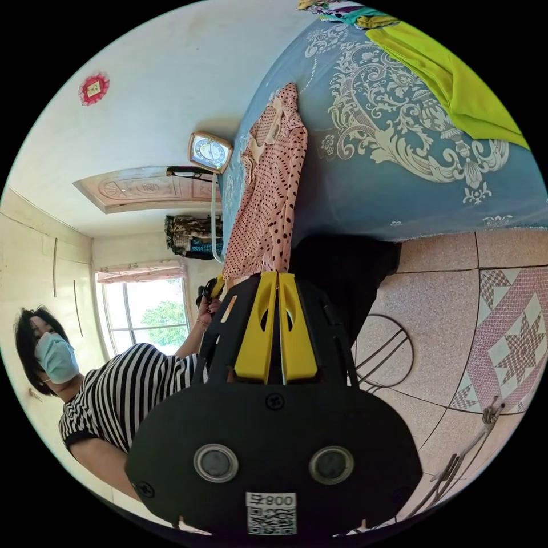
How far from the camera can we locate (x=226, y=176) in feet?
3.959

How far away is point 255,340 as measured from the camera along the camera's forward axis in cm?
7.2

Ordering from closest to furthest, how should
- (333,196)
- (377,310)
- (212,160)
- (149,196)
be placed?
(333,196), (377,310), (212,160), (149,196)

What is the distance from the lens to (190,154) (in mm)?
1042

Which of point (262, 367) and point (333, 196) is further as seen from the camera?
point (333, 196)

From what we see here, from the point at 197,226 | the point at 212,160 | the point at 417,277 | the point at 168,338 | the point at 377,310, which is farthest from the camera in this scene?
the point at 168,338

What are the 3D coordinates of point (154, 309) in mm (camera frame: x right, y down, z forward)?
(-2762, 692, 3072)

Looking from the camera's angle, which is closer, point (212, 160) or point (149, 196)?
point (212, 160)

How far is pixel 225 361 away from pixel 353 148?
0.364 m

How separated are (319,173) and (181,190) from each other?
2.301 m

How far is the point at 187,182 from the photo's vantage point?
166.7 centimetres

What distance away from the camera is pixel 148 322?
3.016m

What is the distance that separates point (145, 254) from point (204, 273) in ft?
4.662

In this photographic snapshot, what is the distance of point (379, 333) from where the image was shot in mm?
727

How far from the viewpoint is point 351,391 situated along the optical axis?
1.83 inches

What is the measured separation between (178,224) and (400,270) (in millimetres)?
2922

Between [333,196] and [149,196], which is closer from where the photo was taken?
[333,196]

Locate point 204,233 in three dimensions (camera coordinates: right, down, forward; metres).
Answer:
(-1.161, -0.772, 2.474)

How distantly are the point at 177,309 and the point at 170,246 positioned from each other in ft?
5.355

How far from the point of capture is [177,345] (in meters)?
3.307

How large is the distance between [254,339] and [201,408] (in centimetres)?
3.8

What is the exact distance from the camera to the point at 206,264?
338.3 cm

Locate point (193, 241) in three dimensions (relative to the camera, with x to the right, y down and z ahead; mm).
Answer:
(-1427, -678, 2597)
